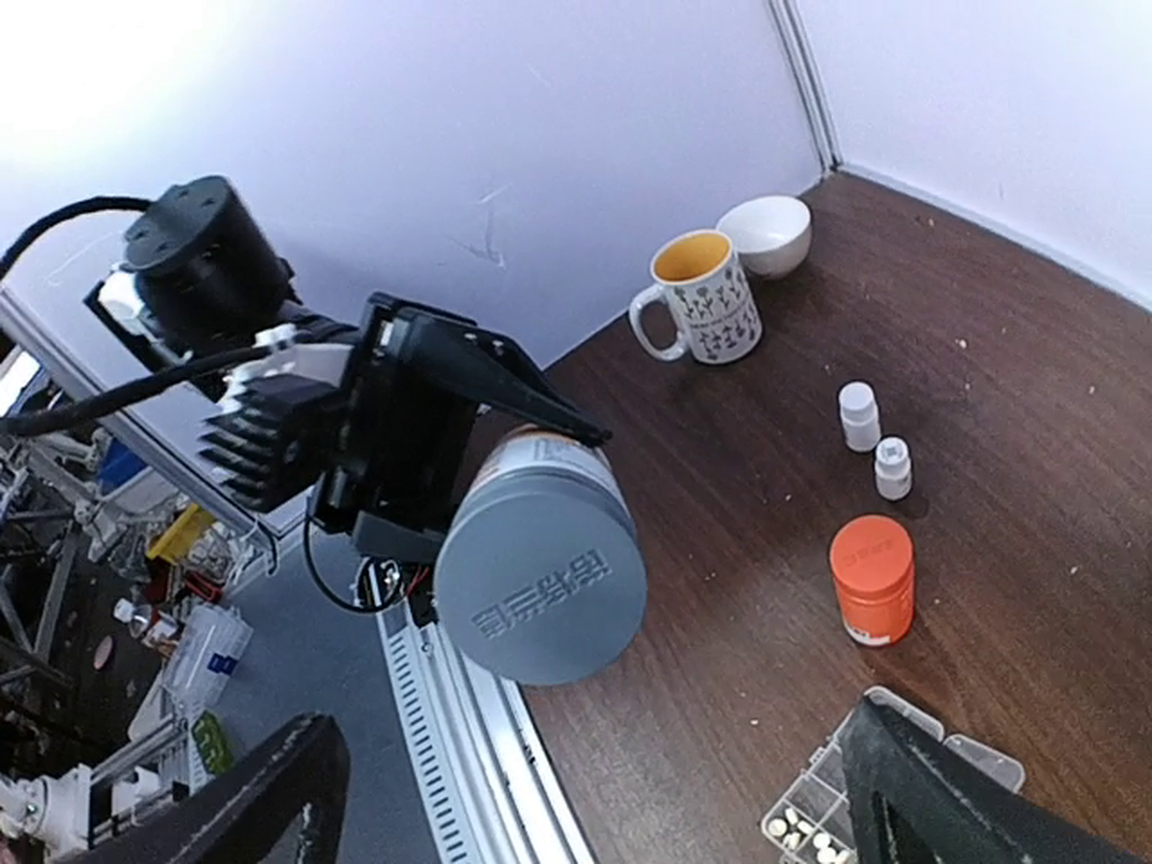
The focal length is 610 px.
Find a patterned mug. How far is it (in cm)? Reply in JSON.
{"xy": [702, 287], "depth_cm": 56.3}
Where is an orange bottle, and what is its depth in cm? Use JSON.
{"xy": [873, 567], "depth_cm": 32.8}
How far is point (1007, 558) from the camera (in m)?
0.378
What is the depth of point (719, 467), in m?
0.561
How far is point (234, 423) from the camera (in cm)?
14.8
